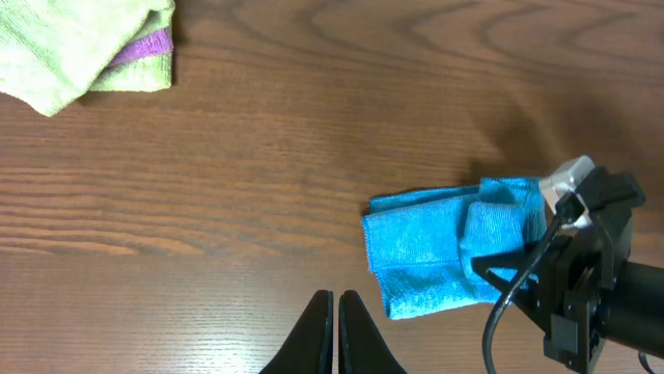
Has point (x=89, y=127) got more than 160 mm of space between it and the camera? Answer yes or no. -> yes
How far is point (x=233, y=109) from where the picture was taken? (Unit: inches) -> 13.5 in
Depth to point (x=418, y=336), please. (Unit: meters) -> 0.334 m
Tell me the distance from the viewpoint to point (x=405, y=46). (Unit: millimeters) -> 374 mm
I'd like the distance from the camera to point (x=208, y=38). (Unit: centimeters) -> 35.0 cm
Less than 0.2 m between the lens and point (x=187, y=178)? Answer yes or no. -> no
